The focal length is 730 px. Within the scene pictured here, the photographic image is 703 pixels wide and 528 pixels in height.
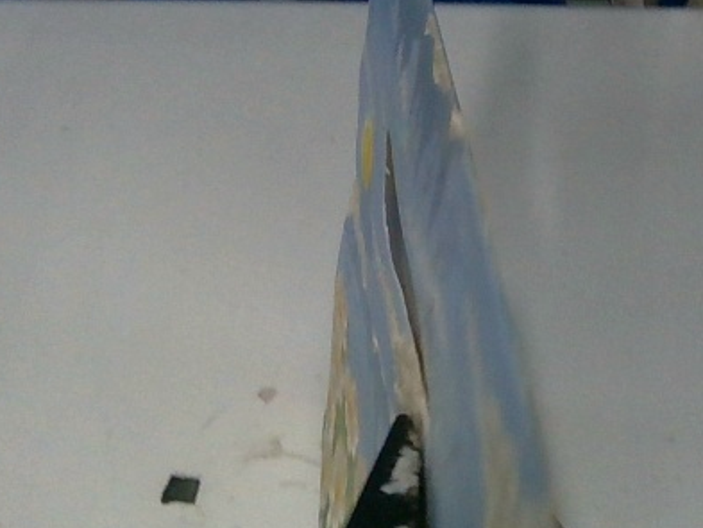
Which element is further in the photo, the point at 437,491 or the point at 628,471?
the point at 628,471

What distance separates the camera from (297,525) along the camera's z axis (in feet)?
0.694

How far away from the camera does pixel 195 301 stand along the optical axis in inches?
10.22

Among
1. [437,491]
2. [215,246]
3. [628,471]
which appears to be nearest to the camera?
[437,491]

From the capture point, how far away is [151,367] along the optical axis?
244 mm

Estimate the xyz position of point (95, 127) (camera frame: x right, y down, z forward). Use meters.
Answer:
(-0.109, -0.058, 0.310)

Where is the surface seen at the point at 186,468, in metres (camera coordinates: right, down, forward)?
(-0.051, 0.064, 0.224)

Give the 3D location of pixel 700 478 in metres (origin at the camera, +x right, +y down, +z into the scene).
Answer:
(0.106, 0.065, 0.214)

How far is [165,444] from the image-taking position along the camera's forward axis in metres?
0.228

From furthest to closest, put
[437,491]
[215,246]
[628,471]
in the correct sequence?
[215,246] > [628,471] > [437,491]

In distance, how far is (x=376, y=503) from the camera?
77 mm

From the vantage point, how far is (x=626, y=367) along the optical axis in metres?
0.234

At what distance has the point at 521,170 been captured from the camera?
0.283m

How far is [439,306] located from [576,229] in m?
0.194

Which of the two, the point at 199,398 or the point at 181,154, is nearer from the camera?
the point at 199,398

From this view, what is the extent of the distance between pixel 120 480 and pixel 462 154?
0.182 meters

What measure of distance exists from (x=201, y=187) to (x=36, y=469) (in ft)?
0.394

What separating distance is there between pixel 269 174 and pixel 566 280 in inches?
4.80

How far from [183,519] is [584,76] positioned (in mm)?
237

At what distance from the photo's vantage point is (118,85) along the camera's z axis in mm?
326

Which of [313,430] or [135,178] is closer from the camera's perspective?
[313,430]

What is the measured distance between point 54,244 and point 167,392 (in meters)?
0.081

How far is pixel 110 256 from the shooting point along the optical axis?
271 mm
